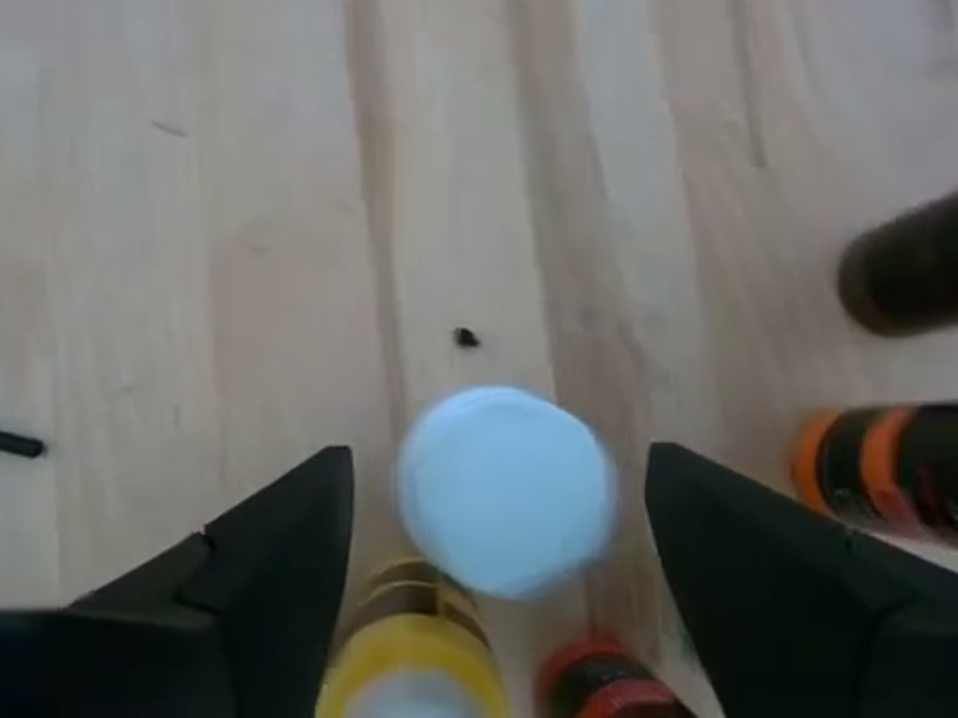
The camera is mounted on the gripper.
Lining the jaws up with the red-banded bottle at column 608, row 683 requires a translation of 3.0 centimetres right and 6.9 centimetres down.
The gripper is lined up with the yellow bottle at column 410, row 635 once it moves 1.4 centimetres left and 2.8 centimetres down.
In the wrist camera image, the vertical offset of the orange bottle at column 950, row 468 from the gripper's pointing line is 1.1 centimetres down.
The orange bottle at column 950, row 468 is positioned to the gripper's right.
The yellow bottle at column 410, row 635 sits 11.3 centimetres from the camera.
